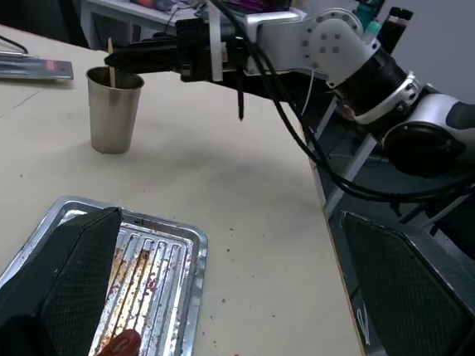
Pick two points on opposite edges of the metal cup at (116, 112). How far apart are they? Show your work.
True size ≈ 5.1 cm
Opposite edges: (90, 106), (135, 117)
Size in the image = sqrt((135 - 90)^2 + (117 - 106)^2) = 46 px
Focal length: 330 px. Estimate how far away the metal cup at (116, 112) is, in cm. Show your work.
Distance from the camera = focal length * true size / size in the image = 330 * 5.1 / 46 = 36.6 cm
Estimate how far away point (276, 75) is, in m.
0.33
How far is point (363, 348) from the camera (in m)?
0.27
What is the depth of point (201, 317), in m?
0.26
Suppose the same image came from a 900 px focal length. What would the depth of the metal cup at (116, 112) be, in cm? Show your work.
Distance from the camera = focal length * true size / size in the image = 900 * 5.1 / 46 = 99.8 cm
